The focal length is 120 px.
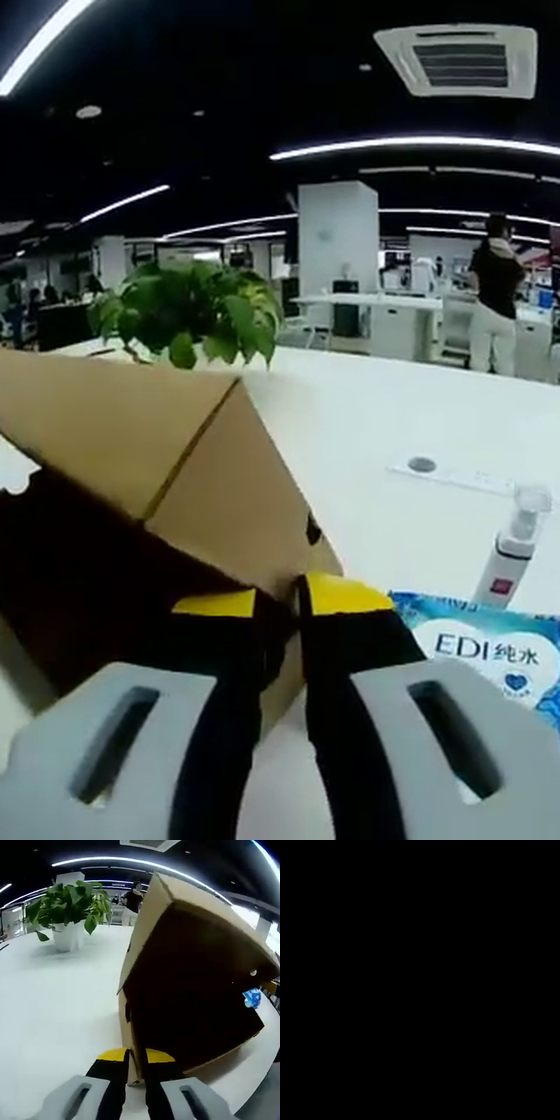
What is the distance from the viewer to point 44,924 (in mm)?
305

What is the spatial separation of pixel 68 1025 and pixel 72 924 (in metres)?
0.350

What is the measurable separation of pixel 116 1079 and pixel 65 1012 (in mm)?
210

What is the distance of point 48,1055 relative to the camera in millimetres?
133

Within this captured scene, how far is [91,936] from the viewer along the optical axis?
62.8 centimetres

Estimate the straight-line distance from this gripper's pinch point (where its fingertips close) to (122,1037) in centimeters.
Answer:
7.4

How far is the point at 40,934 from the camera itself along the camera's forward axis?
373 mm

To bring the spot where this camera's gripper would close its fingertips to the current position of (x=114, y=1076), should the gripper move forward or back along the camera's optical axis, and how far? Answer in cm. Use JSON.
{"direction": "back", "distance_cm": 6.1}

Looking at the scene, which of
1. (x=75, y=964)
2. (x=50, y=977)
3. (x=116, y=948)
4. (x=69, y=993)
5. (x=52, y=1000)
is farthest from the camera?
(x=116, y=948)

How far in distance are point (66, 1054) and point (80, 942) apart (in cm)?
43.8

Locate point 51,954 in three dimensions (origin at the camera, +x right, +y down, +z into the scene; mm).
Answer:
(-360, -113, 400)

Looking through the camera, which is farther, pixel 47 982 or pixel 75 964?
pixel 75 964

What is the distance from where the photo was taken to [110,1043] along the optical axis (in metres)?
0.183

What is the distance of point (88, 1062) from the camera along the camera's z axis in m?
0.147

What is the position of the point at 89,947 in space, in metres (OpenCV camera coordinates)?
(-0.218, -0.143, 0.486)

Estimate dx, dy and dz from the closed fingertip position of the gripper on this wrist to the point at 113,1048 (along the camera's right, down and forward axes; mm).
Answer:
(-37, 50, 58)

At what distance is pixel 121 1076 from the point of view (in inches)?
2.34

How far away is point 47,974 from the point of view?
299 mm

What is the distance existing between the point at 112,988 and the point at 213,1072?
0.300 metres

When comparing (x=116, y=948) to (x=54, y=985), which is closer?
(x=54, y=985)

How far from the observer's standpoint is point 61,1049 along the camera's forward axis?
150 millimetres

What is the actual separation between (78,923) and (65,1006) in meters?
0.312

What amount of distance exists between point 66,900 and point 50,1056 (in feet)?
1.340

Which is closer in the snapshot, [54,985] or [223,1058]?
[223,1058]

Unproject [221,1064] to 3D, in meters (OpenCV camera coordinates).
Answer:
(0.171, 0.167, 0.163)

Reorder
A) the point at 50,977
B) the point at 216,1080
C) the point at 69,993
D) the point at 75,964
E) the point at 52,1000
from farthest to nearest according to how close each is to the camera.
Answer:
the point at 75,964, the point at 50,977, the point at 69,993, the point at 52,1000, the point at 216,1080

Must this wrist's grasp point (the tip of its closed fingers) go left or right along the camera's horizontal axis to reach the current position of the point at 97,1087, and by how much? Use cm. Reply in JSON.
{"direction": "left", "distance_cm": 1.6}
